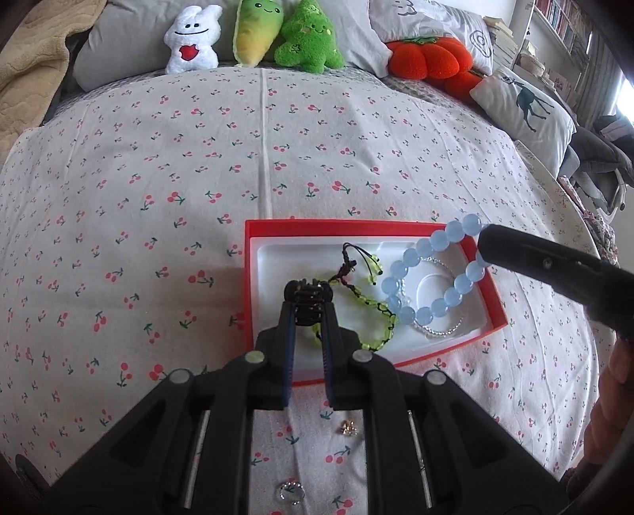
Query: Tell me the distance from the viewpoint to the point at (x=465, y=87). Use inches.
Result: 21.1 in
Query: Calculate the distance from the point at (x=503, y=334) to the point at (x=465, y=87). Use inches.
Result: 30.8 in
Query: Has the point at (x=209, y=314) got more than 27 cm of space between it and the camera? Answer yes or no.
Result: No
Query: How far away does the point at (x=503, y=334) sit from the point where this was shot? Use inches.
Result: 7.0 in
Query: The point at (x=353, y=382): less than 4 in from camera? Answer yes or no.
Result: Yes
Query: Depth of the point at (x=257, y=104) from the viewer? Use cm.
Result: 27.9 cm
